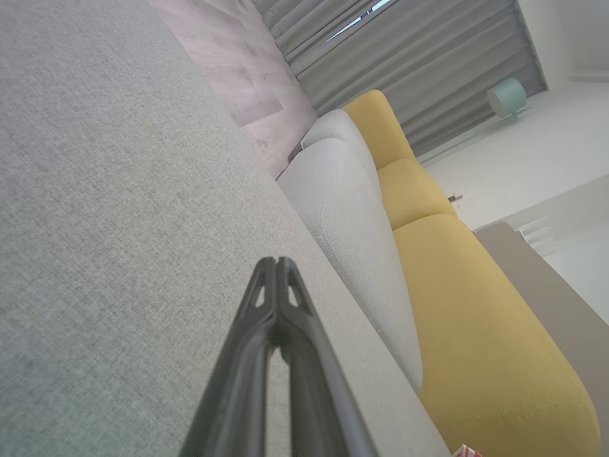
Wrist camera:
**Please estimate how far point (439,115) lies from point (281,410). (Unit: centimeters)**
That's roughly 376.1 cm.

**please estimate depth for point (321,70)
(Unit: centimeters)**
Its depth is about 335.4 cm.

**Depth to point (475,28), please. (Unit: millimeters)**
It's roughly 3076 mm from the lens.

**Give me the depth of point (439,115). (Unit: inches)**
I'd estimate 134.6 in.

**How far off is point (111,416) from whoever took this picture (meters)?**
Somewhere near 0.109 m.

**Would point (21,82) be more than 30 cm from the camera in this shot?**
No.

